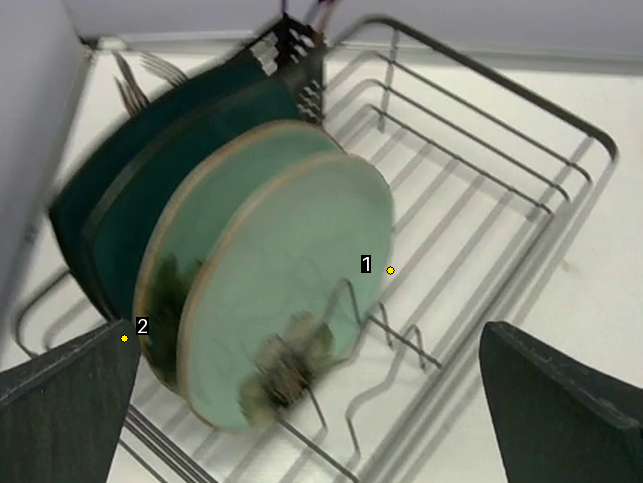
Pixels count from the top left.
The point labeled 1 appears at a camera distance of 19.9 inches.
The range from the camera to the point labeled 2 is 5.6 inches.
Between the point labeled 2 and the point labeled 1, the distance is 15.0 inches.
